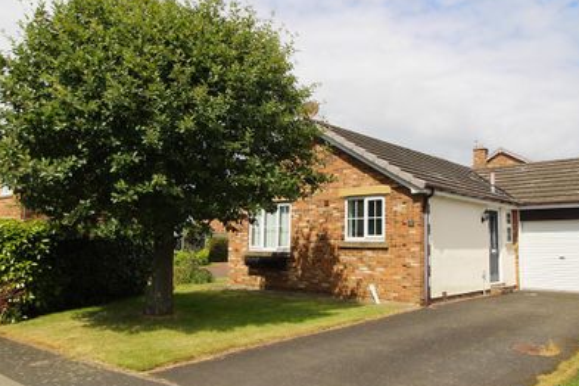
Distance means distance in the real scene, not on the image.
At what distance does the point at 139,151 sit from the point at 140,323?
401cm

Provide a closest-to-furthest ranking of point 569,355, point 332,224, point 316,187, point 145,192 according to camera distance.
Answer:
point 569,355
point 145,192
point 316,187
point 332,224

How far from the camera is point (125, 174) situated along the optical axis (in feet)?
31.3

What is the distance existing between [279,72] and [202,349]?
19.4 ft

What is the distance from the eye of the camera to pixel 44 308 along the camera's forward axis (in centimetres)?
1329

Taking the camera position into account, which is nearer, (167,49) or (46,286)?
(167,49)

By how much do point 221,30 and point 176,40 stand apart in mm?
1011

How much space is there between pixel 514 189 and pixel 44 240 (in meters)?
16.0

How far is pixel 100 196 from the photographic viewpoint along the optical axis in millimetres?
10026

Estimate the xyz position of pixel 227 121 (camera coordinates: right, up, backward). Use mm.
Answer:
(-1157, 1356, -9889)

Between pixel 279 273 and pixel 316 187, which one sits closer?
pixel 316 187

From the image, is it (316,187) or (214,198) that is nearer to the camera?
(214,198)

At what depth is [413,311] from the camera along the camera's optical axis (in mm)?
12079

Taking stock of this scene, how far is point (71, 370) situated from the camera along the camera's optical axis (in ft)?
25.4

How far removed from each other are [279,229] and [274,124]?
703 centimetres

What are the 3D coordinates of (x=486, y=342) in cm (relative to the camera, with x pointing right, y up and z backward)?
(357, -271, -848)

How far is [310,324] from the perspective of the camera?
10.5 m

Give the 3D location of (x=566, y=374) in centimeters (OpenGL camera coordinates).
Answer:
(379, -249, -627)

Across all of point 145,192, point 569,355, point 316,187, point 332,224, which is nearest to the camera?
point 569,355

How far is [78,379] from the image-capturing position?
23.7 ft

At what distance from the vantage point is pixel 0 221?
13.1m

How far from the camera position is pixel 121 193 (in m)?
9.26

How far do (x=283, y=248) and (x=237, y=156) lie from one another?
23.3 feet
